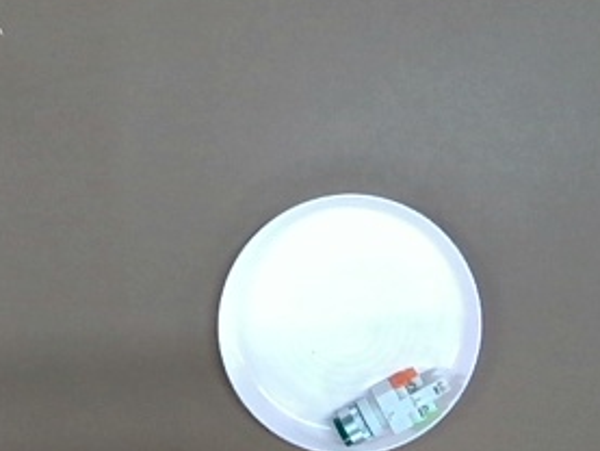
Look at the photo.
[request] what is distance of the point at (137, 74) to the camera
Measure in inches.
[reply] 23.7 inches or so.
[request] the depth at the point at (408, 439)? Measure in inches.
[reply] Around 23.0 inches.
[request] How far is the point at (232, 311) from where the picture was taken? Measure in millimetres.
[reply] It's about 590 millimetres away.
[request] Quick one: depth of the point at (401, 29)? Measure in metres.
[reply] Looks like 0.605 metres.
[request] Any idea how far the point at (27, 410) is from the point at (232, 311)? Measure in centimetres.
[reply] Just about 17.0 centimetres.
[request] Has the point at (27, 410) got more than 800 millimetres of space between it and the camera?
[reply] No.
